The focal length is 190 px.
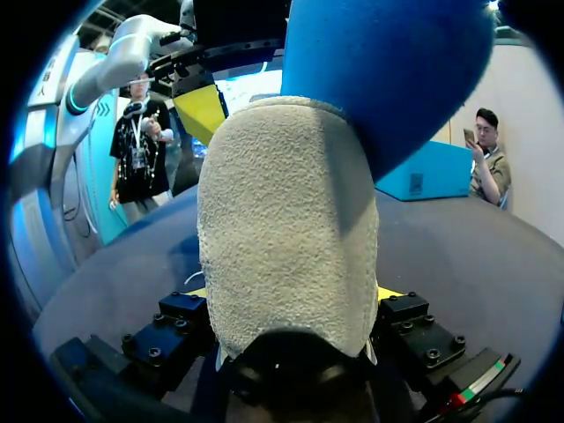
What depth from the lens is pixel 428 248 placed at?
183mm

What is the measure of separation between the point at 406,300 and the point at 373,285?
0.098 ft

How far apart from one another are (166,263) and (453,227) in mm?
423

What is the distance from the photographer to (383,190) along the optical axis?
16.64 inches

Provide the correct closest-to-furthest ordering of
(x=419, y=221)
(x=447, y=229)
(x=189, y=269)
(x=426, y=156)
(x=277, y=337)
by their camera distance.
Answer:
(x=277, y=337) < (x=189, y=269) < (x=447, y=229) < (x=419, y=221) < (x=426, y=156)

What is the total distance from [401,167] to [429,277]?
278 millimetres

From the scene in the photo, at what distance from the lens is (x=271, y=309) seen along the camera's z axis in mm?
50

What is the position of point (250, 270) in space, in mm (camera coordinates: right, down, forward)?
(-13, 16, 52)

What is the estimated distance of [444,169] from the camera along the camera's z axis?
33.6cm

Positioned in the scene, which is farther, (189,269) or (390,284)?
(189,269)

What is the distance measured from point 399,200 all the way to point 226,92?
1.832m

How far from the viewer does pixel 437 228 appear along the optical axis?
0.223 m

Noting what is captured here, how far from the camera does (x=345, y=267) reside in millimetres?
54

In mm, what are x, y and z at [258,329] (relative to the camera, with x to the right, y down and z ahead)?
(-11, 36, 50)

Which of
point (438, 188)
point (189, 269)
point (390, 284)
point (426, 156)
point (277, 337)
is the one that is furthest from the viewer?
point (438, 188)

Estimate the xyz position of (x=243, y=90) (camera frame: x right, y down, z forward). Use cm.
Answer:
(-49.7, -123.5, 145.6)

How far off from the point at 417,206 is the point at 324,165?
35.7 cm

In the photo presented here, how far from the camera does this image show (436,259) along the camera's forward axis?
159 mm

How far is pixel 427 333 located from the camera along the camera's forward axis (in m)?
0.047

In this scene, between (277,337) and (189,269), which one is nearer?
(277,337)

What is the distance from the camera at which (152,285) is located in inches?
5.81

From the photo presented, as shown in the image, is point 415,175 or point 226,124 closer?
point 226,124

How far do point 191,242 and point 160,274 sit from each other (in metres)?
0.079
